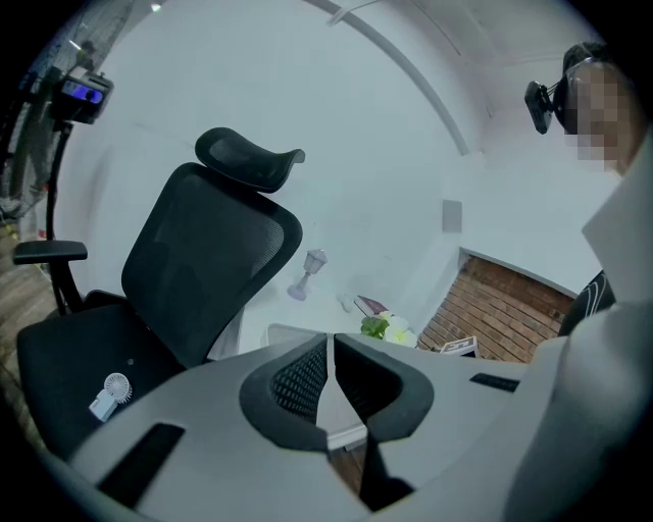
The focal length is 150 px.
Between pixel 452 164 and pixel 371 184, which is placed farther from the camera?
pixel 452 164

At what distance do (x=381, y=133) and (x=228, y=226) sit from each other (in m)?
0.762

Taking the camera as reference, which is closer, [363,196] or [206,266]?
[206,266]

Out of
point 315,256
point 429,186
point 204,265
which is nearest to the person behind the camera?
point 204,265

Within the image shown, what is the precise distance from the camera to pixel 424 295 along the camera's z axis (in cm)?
91.3

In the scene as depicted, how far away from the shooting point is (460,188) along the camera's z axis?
90.5 centimetres

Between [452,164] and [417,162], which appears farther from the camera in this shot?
[452,164]

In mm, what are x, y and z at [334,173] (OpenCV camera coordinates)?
(25, -354, 589)

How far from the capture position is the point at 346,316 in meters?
0.600

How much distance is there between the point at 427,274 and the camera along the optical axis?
0.925m

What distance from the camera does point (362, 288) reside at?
2.760ft

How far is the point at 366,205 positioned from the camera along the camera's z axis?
68.8cm

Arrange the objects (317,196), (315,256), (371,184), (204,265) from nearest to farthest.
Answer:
(204,265) < (315,256) < (317,196) < (371,184)

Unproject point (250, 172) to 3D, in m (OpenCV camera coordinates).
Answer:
(-0.182, -0.203, 0.311)

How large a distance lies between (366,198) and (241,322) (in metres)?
0.677

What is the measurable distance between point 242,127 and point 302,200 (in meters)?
0.360

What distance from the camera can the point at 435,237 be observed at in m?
0.939

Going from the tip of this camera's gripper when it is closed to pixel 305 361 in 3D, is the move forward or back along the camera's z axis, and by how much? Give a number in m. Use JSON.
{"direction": "back", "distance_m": 0.037}

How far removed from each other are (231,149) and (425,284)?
3.879 feet

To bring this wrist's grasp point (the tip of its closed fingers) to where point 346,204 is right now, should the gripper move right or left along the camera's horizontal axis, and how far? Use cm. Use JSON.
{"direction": "right", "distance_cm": 7.2}

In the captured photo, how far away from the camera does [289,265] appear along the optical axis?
0.645m

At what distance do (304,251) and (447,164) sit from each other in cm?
110.7

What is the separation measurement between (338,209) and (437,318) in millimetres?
1026

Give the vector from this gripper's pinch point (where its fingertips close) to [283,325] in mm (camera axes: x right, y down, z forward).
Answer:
(-102, 86, 190)

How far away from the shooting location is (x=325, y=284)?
0.746 meters

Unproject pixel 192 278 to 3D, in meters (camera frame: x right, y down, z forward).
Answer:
(-0.319, 0.046, 0.291)

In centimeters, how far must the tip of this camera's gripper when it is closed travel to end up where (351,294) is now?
73.7
